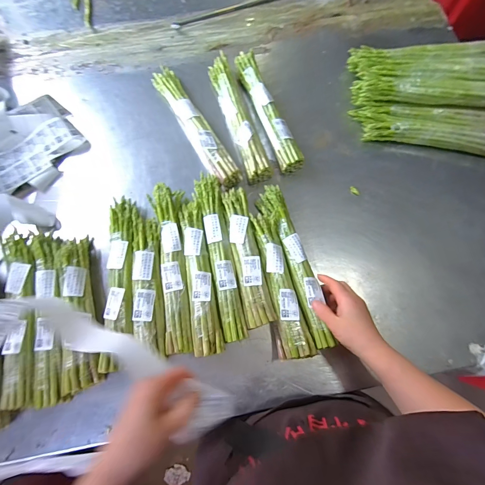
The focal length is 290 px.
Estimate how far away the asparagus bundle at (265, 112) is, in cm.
59.5
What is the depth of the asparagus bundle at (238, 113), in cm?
58.9
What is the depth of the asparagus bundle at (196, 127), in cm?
58.3
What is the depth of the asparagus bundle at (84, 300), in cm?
47.7
